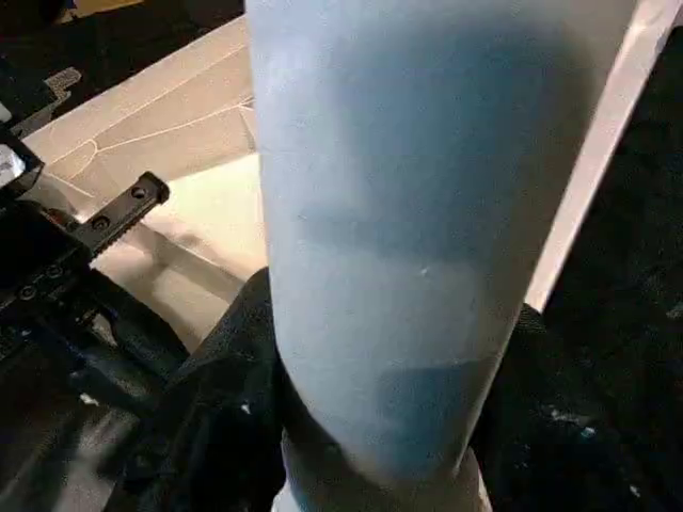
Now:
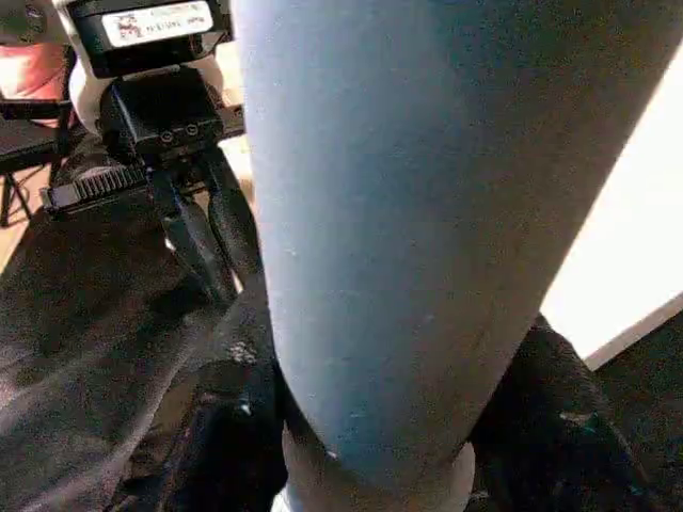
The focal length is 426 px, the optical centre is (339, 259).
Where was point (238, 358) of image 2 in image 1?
on the gripper
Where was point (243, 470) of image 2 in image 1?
on the gripper
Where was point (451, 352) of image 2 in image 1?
on the gripper
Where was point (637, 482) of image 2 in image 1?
on the gripper
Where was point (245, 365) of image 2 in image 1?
on the gripper
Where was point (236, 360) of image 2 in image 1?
on the gripper
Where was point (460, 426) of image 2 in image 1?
on the gripper
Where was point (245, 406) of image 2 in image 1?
on the gripper
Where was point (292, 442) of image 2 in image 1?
on the gripper
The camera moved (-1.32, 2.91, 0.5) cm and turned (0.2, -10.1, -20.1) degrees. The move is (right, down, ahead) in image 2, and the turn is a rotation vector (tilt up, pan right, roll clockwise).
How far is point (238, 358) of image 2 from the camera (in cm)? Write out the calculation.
In image 1: it moves with the camera, so can't triangulate
Estimated depth ≈ 7.4 cm
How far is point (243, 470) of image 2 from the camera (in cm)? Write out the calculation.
In image 1: it moves with the camera, so can't triangulate
Estimated depth ≈ 6.7 cm
